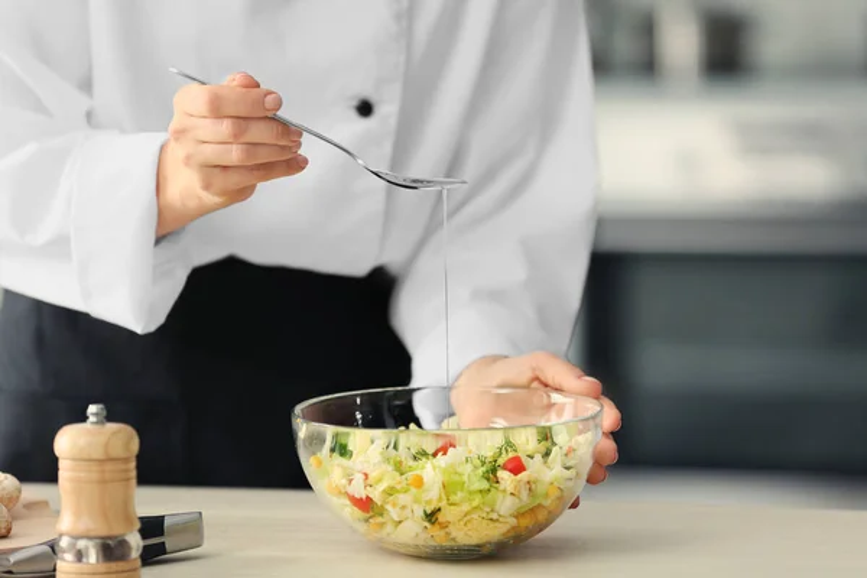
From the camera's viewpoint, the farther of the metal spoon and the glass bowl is the metal spoon.
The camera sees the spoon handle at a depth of four feet.
